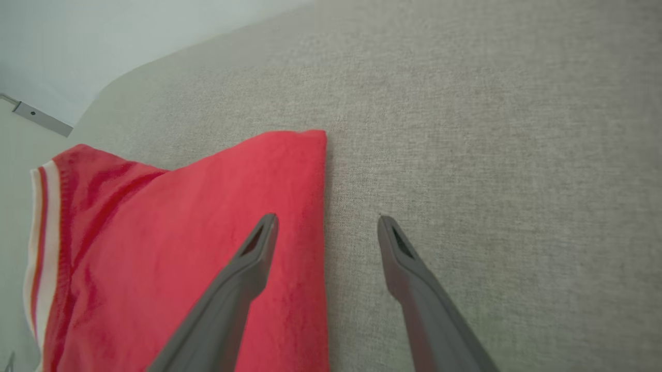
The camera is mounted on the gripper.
The spot at (396, 91) appears at a camera distance of seventeen centimetres.
The spot at (300, 41) and the spot at (511, 275) sit about twenty-four centimetres from each other.
Between the spot at (345, 97) and the spot at (593, 332), the one lying at greater depth is the spot at (345, 97).
In this image, the depth of the spot at (525, 39) is roughly fourteen centimetres.
Looking at the spot at (300, 41) and the spot at (537, 321), what sits nearer the lens is the spot at (537, 321).
The spot at (511, 275) is at a depth of eleven centimetres.
